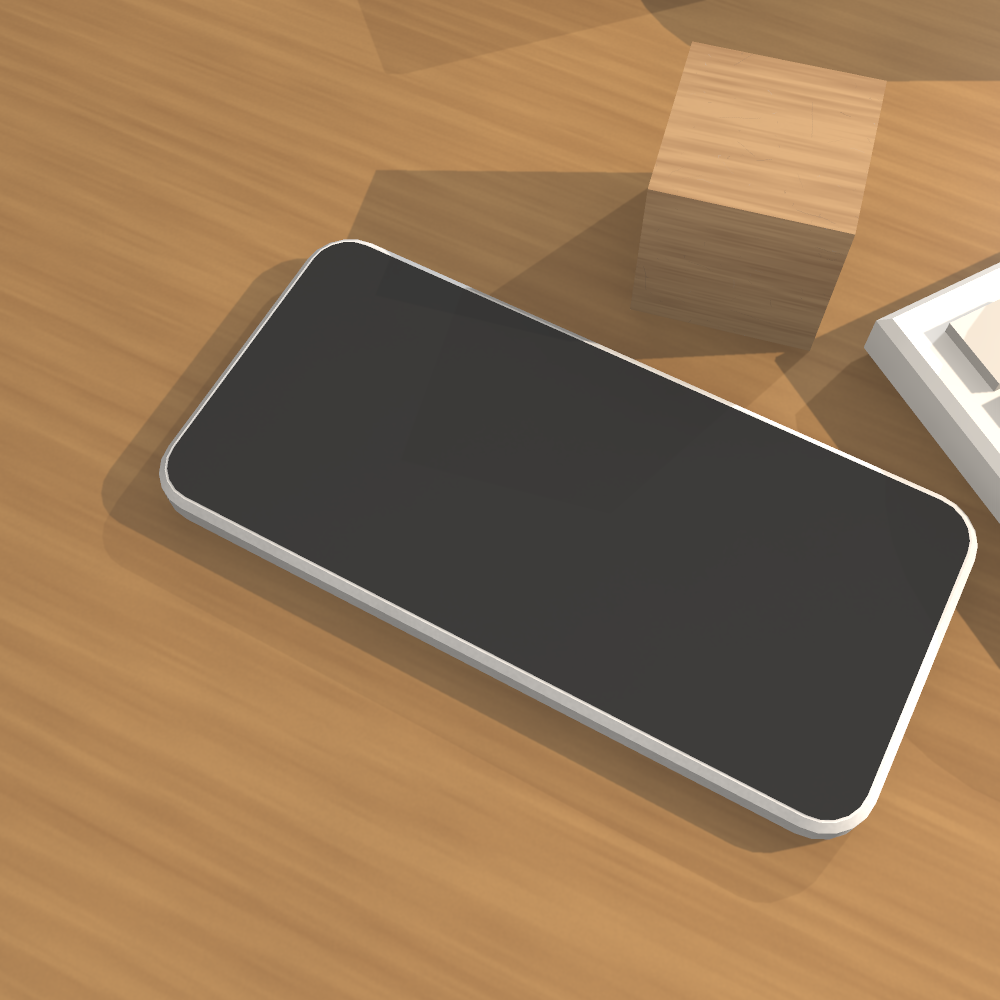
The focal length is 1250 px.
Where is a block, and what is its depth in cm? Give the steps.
Pixel: (755, 194)
Opposite edges: (726, 331), (782, 60)
Apparent span = √((782 − 726)² + (331 − 60)²) = 277 px
Physical span ≈ 5.5 cm
Distance from the camera = focal length × physical span / apparent span = 1250 × 5.5 / 277 = 24.8 cm
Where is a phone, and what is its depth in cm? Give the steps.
Pixel: (583, 530)
Opposite edges: (246, 343), (920, 691)
Apparent span = √((920 − 246)² + (691 − 343)²) = 759 px
Physical span ≈ 14.9 cm
Distance from the camera = focal length × physical span / apparent span = 1250 × 14.9 / 759 = 24.5 cm
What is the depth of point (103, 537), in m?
0.249
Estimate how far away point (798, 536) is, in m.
0.239
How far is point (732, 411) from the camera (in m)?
0.251
